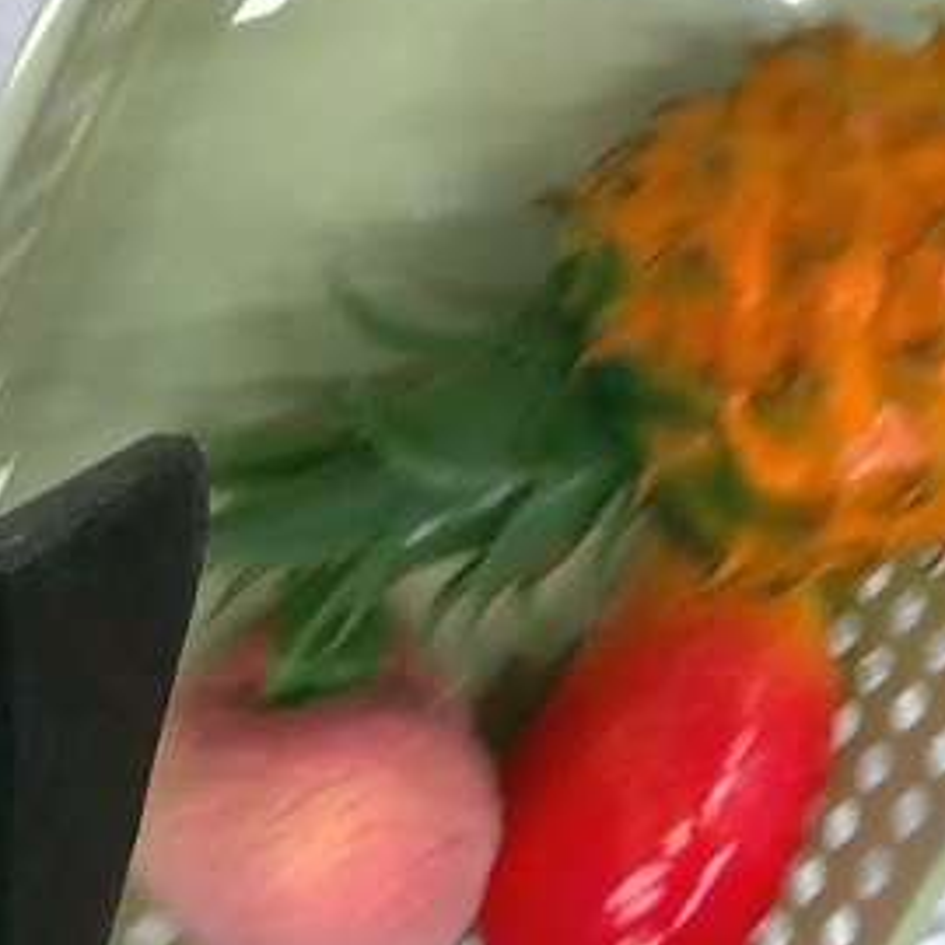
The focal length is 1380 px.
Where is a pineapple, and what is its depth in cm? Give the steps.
Location: (848, 267)
Edges: (561, 228), (776, 585)
Apparent size = √((776 − 561)² + (585 − 228)²) = 417 px
Physical size ≈ 7.3 cm
Distance from the camera = focal length × physical size ÷ apparent size = 1380 × 7.3 ÷ 417 = 24.2 cm
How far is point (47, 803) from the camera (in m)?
0.109
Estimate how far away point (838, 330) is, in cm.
22.1
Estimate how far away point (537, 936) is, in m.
0.277
